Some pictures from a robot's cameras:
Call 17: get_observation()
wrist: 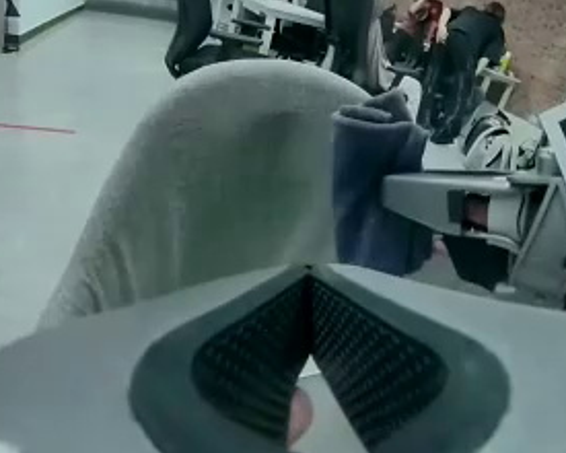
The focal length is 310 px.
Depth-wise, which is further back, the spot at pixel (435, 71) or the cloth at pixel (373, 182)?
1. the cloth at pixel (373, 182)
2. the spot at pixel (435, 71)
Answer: 2
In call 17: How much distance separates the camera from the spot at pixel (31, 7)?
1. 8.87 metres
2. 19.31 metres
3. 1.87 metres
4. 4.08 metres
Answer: 3
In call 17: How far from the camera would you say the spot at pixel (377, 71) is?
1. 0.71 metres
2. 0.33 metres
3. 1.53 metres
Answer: 3
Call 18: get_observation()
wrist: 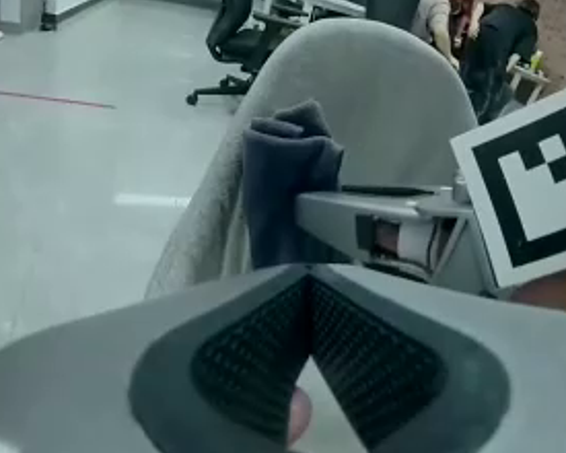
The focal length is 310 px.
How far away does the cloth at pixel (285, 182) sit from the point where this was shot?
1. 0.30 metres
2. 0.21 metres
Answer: 2
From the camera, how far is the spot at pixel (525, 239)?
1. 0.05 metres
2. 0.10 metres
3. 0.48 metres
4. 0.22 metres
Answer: 2
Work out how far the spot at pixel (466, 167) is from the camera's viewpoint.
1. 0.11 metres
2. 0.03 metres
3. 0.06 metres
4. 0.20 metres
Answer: 1
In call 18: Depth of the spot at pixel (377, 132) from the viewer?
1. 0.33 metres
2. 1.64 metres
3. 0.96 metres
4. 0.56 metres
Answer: 1
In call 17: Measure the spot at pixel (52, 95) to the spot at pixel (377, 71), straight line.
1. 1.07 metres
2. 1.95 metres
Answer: 2
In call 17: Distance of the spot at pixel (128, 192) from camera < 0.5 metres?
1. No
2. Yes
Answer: 2
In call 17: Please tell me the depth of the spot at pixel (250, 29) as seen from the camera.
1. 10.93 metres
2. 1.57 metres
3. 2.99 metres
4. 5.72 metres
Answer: 2
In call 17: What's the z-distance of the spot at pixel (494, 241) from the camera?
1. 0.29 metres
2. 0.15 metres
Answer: 2
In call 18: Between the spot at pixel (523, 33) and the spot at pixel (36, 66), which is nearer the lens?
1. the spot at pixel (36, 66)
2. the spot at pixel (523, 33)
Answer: 1
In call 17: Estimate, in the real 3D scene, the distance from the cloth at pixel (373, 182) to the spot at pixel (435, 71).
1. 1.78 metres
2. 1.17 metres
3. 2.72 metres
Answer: 3
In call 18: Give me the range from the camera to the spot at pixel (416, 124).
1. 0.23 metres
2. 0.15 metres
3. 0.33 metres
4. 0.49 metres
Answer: 3
